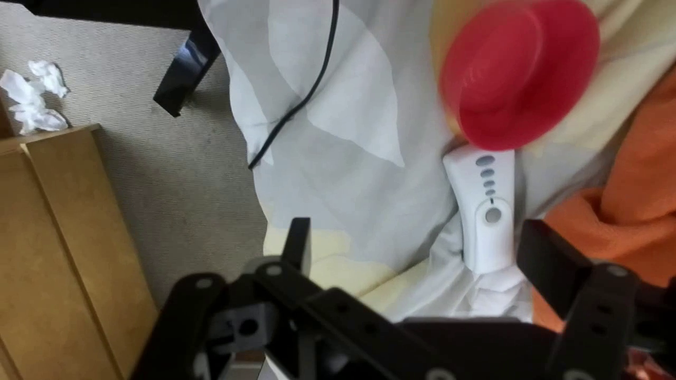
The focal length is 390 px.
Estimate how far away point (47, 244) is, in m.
0.968
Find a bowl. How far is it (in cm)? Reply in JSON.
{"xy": [520, 74], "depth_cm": 33.4}
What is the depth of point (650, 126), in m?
0.312
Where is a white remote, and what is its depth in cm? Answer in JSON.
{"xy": [488, 211], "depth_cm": 35.6}
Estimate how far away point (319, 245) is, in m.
0.412
